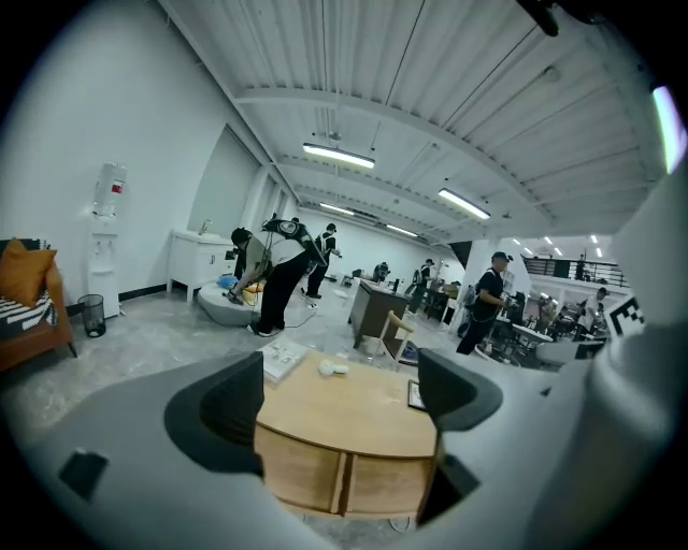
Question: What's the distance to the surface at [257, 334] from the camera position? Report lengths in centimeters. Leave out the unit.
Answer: 150.0

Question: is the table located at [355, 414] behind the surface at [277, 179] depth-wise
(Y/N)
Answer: N.

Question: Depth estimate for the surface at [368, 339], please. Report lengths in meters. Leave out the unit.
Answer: 2.167

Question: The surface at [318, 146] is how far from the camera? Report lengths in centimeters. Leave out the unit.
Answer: 214.1

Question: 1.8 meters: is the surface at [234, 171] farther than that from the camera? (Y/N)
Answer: Y.

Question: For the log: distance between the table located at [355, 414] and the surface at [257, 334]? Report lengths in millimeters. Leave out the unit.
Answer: 1381

